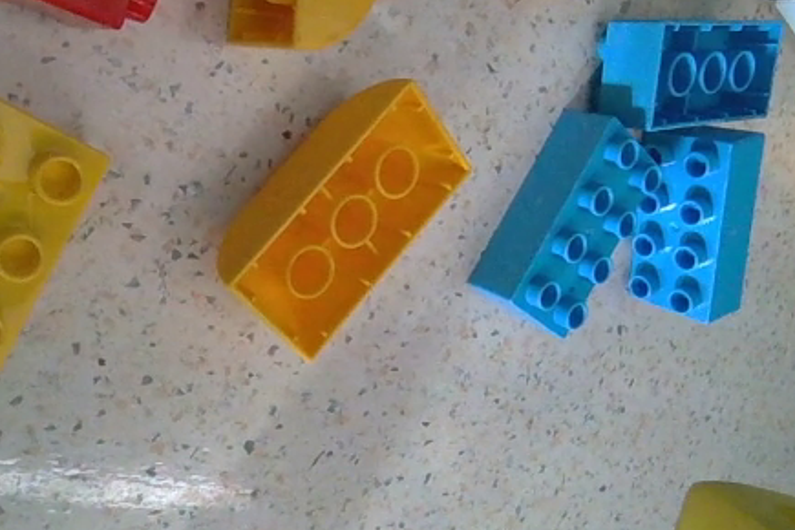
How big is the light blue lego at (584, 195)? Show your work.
Actual span ≈ 6.2 cm
Endpoints: (521, 308), (623, 126)
Span in the image = √((623 − 521)² + (308 − 126)²) = 209 px
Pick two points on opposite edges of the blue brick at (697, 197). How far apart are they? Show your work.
Actual span ≈ 6.3 cm
Endpoints: (685, 313), (705, 129)
Span in the image = √((705 − 685)² + (313 − 129)²) = 185 px
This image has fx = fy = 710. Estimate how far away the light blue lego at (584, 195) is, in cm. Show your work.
Depth = focal length × actual span ÷ span in the image = 710 × 6.2 ÷ 209 = 21.1 cm
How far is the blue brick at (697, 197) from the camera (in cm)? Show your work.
Depth = focal length × actual span ÷ span in the image = 710 × 6.3 ÷ 185 = 24.2 cm
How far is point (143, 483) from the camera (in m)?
0.18
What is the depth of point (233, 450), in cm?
19.5
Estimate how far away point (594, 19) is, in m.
0.22
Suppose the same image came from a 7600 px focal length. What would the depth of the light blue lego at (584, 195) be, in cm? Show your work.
Depth = focal length × actual span ÷ span in the image = 7600 × 6.2 ÷ 209 = 225.5 cm
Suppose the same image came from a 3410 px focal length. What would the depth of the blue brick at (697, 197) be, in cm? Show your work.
Depth = focal length × actual span ÷ span in the image = 3410 × 6.3 ÷ 185 = 116.1 cm
